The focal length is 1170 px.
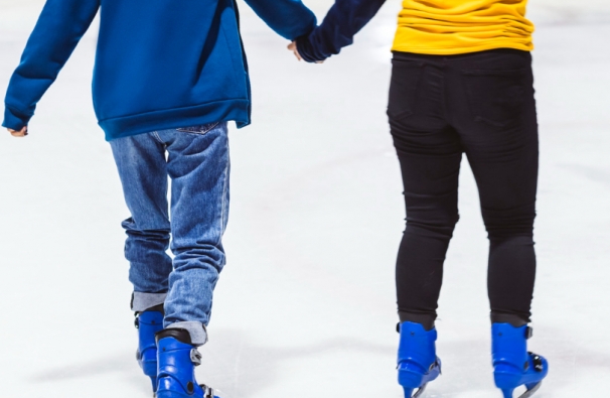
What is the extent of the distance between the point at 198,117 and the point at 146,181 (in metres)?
0.21

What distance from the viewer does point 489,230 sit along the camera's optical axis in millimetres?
2547

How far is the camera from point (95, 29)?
32.8 feet

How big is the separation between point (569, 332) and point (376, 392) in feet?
2.25

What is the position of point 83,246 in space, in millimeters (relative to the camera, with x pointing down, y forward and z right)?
(161, 3931, -752)

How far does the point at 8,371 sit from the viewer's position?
285 cm

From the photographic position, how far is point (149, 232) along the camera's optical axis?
8.38ft

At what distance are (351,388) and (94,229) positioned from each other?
1671 millimetres

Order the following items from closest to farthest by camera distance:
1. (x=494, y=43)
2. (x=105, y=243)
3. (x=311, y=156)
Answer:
(x=494, y=43) < (x=105, y=243) < (x=311, y=156)

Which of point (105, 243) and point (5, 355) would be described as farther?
point (105, 243)

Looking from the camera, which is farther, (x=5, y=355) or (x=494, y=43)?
(x=5, y=355)

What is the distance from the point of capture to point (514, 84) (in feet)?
7.82

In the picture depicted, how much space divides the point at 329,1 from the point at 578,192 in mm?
7528

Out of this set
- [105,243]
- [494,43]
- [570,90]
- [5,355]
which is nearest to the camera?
[494,43]

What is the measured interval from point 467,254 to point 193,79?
5.67 ft

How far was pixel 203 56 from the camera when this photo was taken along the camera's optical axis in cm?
240

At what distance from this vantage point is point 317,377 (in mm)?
2814

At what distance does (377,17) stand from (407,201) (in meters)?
8.48

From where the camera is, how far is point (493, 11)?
91.9 inches

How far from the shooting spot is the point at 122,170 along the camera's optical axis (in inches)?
98.1

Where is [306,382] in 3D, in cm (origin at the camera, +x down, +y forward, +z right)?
(43, 279, 0)

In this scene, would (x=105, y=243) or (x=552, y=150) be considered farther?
(x=552, y=150)

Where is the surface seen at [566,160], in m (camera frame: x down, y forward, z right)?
(-0.17, 5.21, 1.15)
